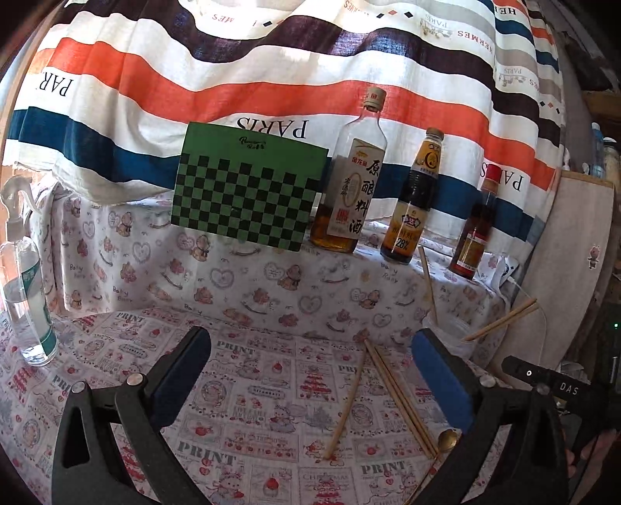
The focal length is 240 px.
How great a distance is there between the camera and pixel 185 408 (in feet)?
0.608

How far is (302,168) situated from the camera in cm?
26.2

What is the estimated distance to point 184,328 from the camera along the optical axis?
0.303 metres

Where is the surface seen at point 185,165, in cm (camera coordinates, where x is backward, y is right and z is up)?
(-24.3, -14.9, 11.4)

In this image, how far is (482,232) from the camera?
398mm

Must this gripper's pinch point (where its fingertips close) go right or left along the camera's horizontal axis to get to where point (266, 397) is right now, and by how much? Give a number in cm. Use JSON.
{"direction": "left", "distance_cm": 4.9}

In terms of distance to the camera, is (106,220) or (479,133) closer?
(106,220)

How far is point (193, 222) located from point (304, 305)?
195mm

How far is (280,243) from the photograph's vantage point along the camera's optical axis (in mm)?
296

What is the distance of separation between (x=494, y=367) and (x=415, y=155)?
0.527 meters

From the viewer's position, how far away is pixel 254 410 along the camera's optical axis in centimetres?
21.6

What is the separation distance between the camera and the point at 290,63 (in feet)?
0.884

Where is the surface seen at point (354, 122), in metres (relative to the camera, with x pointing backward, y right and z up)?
(-0.296, 0.065, 0.197)

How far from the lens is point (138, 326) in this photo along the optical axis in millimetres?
269

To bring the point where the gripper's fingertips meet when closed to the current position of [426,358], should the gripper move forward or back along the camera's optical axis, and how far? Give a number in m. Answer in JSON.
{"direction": "back", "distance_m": 0.042}

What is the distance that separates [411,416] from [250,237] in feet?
1.034

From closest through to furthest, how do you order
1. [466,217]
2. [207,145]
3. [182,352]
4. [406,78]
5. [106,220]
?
1. [182,352]
2. [207,145]
3. [106,220]
4. [406,78]
5. [466,217]

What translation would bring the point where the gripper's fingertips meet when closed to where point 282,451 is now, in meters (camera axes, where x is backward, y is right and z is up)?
(-0.043, -0.026, -0.150)

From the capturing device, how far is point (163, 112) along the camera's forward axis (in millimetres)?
264

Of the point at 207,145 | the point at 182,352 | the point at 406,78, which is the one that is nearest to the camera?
the point at 182,352

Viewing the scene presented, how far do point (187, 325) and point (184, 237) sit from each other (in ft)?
0.423

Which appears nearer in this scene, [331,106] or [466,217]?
[331,106]

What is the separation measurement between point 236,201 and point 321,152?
115 millimetres

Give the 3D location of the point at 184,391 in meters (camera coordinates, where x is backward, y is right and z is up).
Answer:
(-0.074, -0.049, -0.052)

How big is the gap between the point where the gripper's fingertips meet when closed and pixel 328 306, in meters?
0.234

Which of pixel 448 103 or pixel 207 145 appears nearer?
pixel 207 145

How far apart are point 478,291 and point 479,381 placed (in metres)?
0.443
